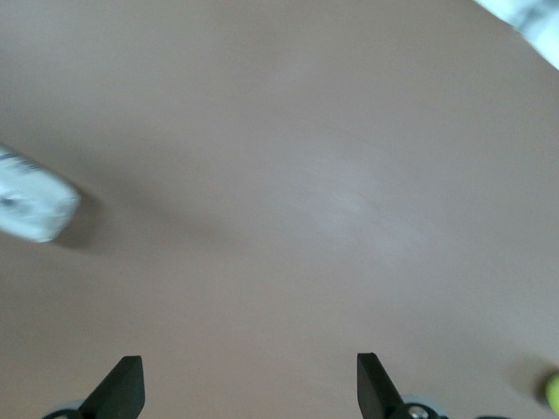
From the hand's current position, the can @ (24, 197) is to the left.
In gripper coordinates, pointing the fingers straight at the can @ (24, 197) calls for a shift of 24 centimeters to the left and 7 centimeters up.
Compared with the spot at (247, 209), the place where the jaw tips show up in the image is lower.
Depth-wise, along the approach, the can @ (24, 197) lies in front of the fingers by 21 centimeters.
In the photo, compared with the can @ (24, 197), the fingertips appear lower.
